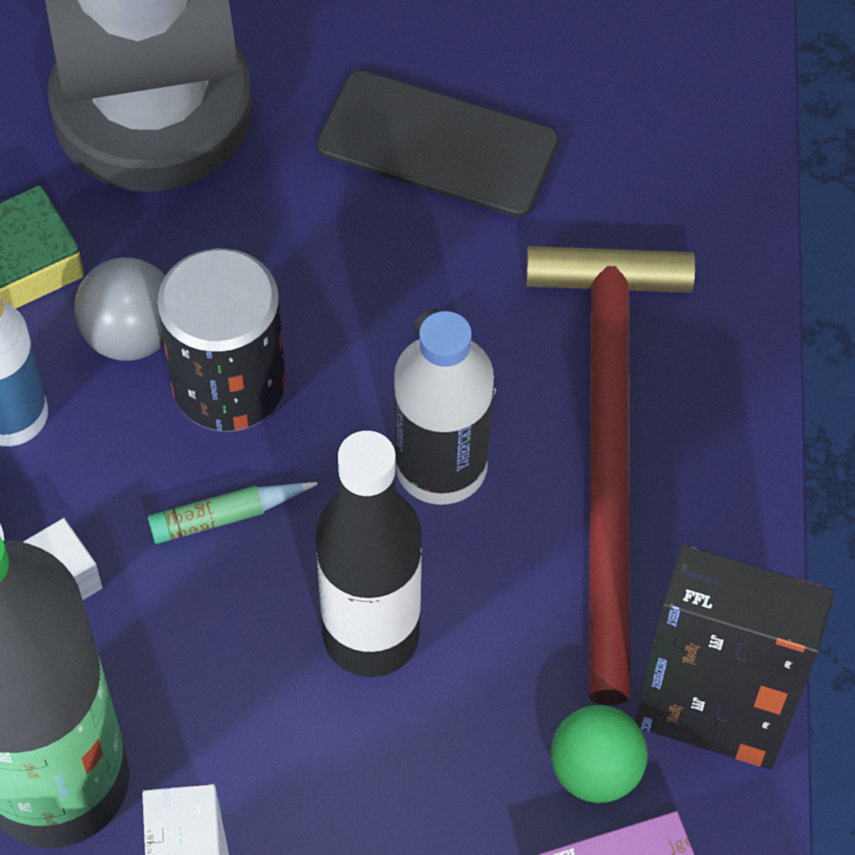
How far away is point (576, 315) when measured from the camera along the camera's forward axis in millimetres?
1559

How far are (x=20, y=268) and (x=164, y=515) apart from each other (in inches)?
7.87

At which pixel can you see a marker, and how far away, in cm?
(221, 510), 146.6 cm

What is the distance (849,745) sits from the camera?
2.289m

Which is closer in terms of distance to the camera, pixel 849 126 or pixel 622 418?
pixel 622 418

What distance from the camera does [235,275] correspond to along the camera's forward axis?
1441 mm

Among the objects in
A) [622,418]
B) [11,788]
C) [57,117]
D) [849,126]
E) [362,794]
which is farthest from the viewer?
[849,126]

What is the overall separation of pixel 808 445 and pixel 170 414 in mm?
1089

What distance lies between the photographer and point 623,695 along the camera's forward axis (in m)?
1.410

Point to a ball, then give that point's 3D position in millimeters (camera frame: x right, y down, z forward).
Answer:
[120,309], at (-195, -75, 1485)

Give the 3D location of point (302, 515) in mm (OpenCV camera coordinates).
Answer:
(-79, 56, 1485)

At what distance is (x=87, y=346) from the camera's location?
60.76 inches

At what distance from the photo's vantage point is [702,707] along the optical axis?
1360mm

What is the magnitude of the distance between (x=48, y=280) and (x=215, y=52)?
188 mm

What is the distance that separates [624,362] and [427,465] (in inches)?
6.29

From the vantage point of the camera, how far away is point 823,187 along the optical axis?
260.8 cm

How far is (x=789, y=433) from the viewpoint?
151.7 cm

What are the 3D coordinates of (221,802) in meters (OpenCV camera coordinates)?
(-0.123, 0.223, 1.392)

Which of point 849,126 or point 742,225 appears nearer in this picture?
point 742,225
